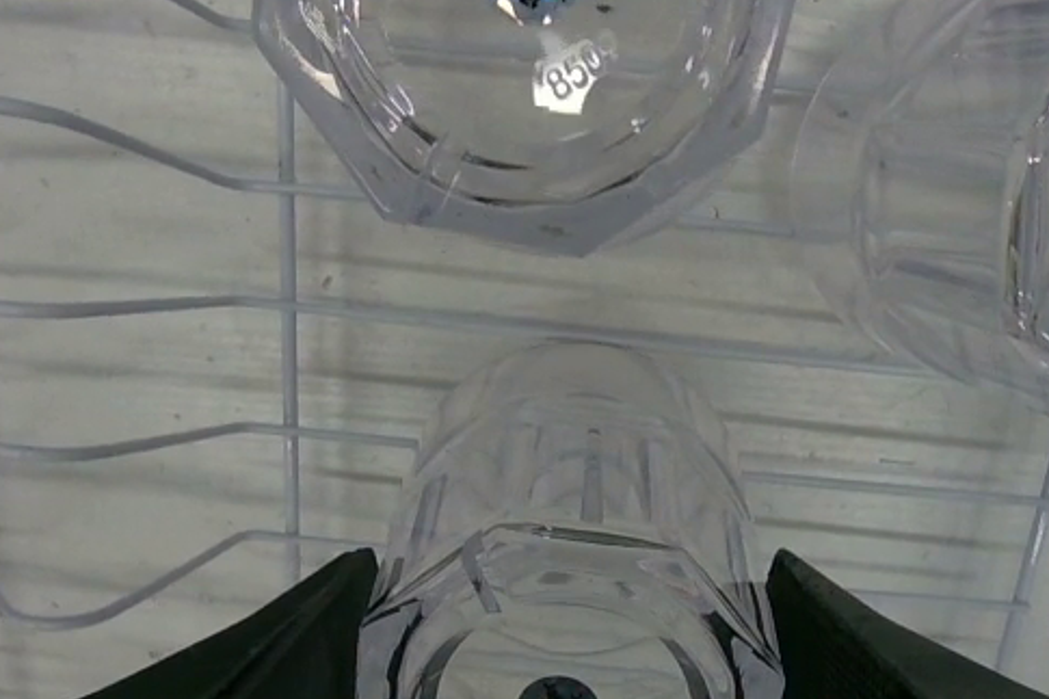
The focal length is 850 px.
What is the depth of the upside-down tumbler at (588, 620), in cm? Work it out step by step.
Real size ≈ 5.7 cm
Edges: (377, 595), (772, 642)
Apparent size = sqrt((772 - 377)^2 + (642 - 595)^2) = 398 px
Depth = focal length * real size / apparent size = 850 * 5.7 / 398 = 12.2 cm
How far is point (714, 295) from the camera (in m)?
0.215
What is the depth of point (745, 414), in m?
0.225
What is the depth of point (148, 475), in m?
0.242
